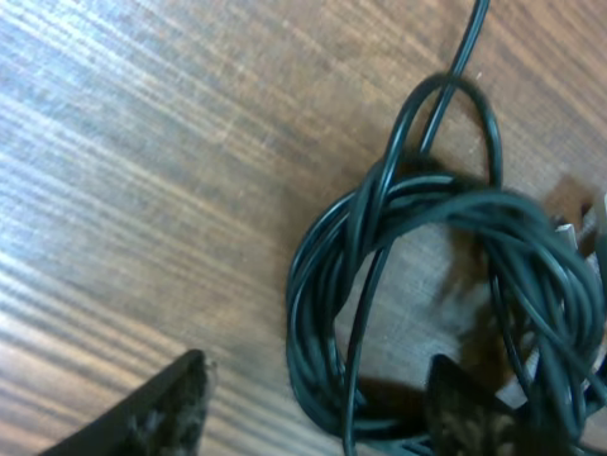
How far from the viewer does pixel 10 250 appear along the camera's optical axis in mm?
106

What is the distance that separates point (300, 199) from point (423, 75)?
0.047m

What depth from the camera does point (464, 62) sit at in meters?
0.108

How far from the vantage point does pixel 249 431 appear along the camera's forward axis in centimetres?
12.9

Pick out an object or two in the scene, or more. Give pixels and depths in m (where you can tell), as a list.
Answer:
- cables (460, 253)
- table (106, 165): 0.104 m

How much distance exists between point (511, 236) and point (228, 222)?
0.077 m

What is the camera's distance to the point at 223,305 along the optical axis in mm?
118

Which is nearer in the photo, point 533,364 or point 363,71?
point 363,71

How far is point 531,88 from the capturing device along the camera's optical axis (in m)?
0.114

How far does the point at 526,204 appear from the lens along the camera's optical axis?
0.343ft

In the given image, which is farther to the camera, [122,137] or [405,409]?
[405,409]

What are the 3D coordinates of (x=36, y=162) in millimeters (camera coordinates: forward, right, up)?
(102, -65, 16)

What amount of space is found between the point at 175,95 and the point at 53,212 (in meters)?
0.042

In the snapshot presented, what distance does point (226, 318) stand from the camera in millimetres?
119

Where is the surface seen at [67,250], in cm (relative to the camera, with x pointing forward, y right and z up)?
(10.8, -6.1, -0.6)

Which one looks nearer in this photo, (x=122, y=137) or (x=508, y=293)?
(x=122, y=137)

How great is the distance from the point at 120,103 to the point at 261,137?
1.36 inches

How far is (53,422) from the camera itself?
119 mm
